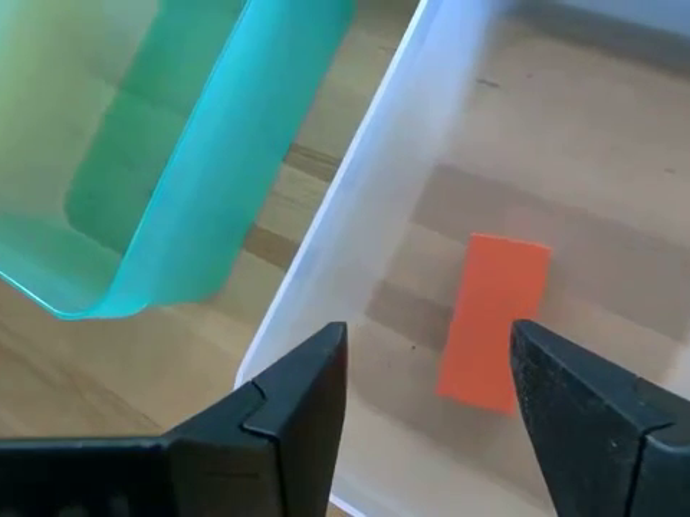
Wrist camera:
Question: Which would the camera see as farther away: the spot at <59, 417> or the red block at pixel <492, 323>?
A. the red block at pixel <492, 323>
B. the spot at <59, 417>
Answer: B

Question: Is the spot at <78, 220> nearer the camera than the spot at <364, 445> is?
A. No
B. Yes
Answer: A

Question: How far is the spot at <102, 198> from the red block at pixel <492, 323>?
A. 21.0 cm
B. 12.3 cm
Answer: A

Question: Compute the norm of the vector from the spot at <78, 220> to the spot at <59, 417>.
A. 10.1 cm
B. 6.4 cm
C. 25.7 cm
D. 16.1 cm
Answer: A

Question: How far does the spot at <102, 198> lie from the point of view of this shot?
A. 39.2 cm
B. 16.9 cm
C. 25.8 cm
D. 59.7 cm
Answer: C

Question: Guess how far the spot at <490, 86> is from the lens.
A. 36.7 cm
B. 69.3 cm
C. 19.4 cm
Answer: C

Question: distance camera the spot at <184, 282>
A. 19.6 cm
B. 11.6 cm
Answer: A

